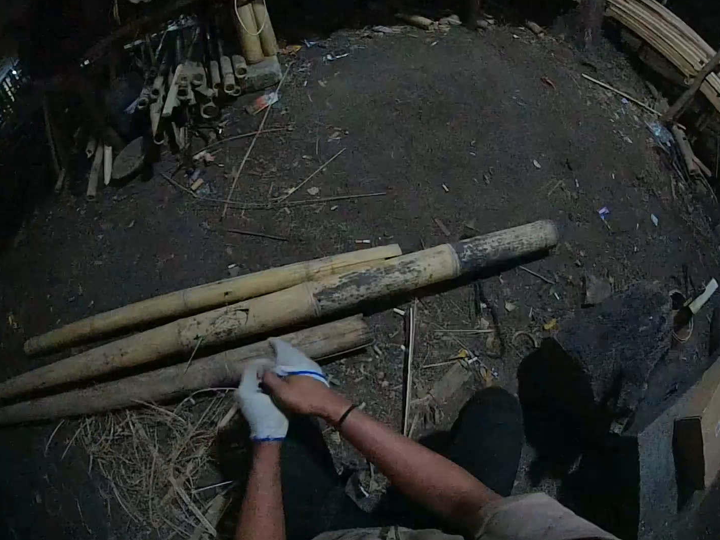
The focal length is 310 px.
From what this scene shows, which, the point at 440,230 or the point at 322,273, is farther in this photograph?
the point at 440,230

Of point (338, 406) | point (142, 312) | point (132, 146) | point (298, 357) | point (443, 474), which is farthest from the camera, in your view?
point (132, 146)

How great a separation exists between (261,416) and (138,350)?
525 millimetres

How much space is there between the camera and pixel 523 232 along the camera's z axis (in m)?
0.811

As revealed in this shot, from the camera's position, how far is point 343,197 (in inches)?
38.69

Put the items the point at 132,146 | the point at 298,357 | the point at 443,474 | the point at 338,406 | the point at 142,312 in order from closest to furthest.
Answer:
1. the point at 443,474
2. the point at 338,406
3. the point at 298,357
4. the point at 142,312
5. the point at 132,146

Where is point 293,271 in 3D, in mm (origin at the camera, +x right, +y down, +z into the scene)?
(-177, 3, 825)

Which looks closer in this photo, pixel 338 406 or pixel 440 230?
pixel 338 406

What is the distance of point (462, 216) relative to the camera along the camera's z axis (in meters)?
0.942

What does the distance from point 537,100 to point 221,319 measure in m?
1.484

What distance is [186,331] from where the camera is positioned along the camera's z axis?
2.325 feet

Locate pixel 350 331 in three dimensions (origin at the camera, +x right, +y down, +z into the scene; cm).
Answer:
(-2.4, 14.8, 74.2)

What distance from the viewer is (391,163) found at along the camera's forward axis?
3.372 ft

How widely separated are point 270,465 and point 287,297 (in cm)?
42.1

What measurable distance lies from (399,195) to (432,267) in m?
0.304

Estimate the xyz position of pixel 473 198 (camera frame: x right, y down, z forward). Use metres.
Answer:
(0.372, -0.238, 0.961)

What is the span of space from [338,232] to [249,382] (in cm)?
57.8

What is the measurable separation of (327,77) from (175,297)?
1121 millimetres

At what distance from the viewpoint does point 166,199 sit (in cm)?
101.5

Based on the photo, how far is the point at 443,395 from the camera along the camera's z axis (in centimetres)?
75.2

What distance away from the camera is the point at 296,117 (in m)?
1.128

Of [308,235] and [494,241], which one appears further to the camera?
[308,235]

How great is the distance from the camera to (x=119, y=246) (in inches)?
37.32
